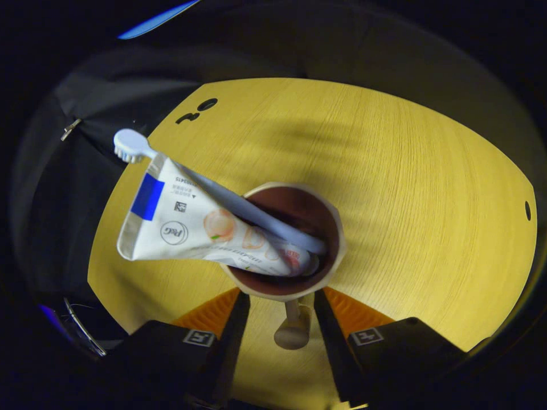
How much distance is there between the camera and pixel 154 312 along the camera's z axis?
0.21m

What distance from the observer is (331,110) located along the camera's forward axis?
276mm

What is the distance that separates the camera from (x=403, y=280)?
161mm

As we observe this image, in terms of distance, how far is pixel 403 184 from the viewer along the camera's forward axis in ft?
0.67

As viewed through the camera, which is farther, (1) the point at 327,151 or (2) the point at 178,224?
(1) the point at 327,151

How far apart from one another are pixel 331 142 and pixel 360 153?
0.05 meters

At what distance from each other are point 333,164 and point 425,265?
0.20m

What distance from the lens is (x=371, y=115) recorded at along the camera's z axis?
0.837ft

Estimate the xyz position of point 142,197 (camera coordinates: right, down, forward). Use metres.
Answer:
(-0.048, -0.004, 0.055)

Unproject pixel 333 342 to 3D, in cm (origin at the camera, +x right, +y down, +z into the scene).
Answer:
(3.1, 8.2, 6.7)

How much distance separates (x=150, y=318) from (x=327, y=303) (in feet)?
1.03

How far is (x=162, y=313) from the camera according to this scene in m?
0.21

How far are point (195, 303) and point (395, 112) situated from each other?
49.5 centimetres

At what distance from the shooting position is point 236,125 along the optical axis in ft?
1.02

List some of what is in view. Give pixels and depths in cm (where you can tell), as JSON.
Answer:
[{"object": "cup", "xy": [333, 228]}, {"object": "toothbrush", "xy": [233, 202], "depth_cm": 9.4}, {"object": "toothpaste tube", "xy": [182, 225], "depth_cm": 6.4}]

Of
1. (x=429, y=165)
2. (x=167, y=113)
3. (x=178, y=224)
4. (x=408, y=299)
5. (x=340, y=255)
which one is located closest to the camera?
(x=178, y=224)

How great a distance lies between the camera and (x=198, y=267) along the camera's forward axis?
225 mm

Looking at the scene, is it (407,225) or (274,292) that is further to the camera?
(407,225)
